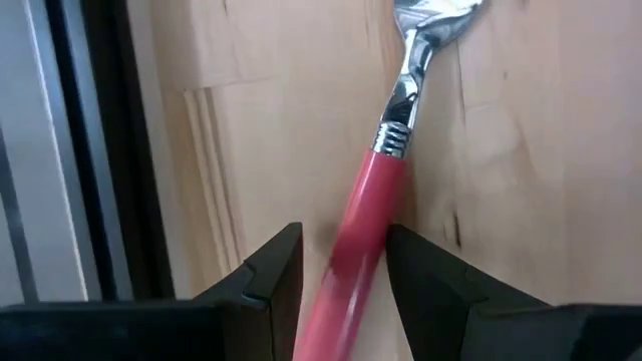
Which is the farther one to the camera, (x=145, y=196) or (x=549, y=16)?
(x=145, y=196)

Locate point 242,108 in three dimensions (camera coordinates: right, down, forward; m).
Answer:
(-0.025, -0.023, 0.102)

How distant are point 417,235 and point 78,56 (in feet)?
0.39

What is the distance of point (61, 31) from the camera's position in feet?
0.34

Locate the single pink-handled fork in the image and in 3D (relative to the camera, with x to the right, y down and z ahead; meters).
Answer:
[369, 216], at (0.013, 0.009, 0.094)

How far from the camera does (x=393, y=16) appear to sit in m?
0.09

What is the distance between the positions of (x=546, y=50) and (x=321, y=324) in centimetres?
10.0

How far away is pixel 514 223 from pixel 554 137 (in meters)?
0.03

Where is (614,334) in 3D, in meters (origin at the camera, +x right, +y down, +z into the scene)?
(0.033, 0.017, 0.036)

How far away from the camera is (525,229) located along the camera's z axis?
0.09m

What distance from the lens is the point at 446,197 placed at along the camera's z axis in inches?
3.75

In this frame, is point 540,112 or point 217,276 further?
point 217,276

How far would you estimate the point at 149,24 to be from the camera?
0.10m

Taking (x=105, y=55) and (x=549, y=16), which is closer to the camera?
(x=549, y=16)

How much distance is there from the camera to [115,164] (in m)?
0.11

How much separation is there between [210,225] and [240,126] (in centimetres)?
3.5

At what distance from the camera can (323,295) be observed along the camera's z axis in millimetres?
99

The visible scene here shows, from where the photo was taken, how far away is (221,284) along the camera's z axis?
0.07m
